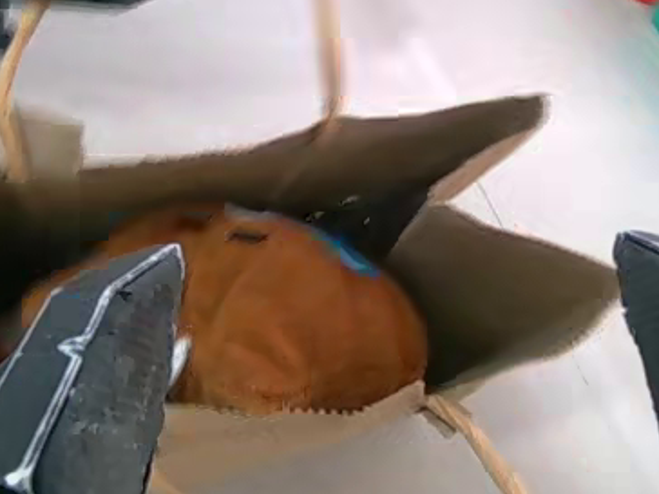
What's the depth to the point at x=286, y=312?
Roughly 0.228 m.
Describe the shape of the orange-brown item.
Rounded, like a dome
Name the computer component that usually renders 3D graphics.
The graphics card (GPU)
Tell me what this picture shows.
The picture looks down into an open paper bag on a pale surface, with an orange-brown object inside and dark gripper fingers at the left and right edges.
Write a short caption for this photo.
An open brown paper bag with a rounded orange-brown item inside, seen between dark gripper fingers.
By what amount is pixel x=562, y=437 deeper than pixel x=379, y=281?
Roughly 0.075 m.
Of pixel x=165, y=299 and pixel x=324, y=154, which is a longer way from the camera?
pixel x=324, y=154
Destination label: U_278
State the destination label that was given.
The destination label is U_278.
